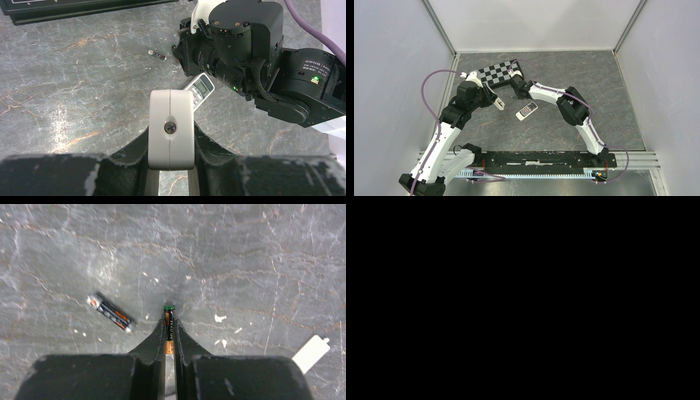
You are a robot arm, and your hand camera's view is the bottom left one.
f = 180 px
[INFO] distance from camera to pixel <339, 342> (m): 0.175
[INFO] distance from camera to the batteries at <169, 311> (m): 0.143
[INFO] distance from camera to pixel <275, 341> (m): 0.168
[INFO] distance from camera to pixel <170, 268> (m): 0.144
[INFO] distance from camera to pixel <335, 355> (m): 0.178
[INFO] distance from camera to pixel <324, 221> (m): 0.146
